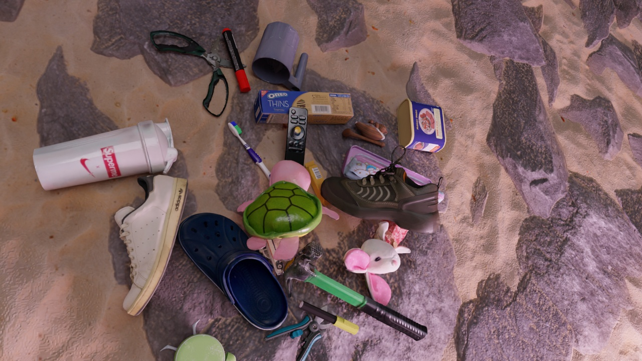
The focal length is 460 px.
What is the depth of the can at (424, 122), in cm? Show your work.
Opposite edges: (421, 103), (421, 150)
Actual size parallel to the image plane ≈ 11.1 cm
Apparent size = 150 - 103 = 47 px
Depth = focal length · actual size / apparent size = 460 · 11.1 / 47 = 108.6 cm
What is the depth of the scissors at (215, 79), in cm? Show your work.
Opposite edges: (152, 31), (221, 115)
Actual size parallel to the image plane ≈ 22.4 cm
Apparent size = √((221 - 152)² + (115 - 31)²) = 109 px
Depth = focal length · actual size / apparent size = 460 · 22.4 / 109 = 94.5 cm
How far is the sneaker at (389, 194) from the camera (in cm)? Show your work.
Opposite edges: (321, 184), (439, 213)
Actual size parallel to the image plane ≈ 23.0 cm
Apparent size = √((439 - 321)² + (213 - 184)²) = 122 px
Depth = focal length · actual size / apparent size = 460 · 23.0 / 122 = 86.7 cm
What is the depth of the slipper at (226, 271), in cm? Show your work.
Opposite edges: (190, 216), (285, 319)
Actual size parallel to the image plane ≈ 24.7 cm
Apparent size = √((285 - 190)² + (319 - 216)²) = 140 px
Depth = focal length · actual size / apparent size = 460 · 24.7 / 140 = 81.2 cm
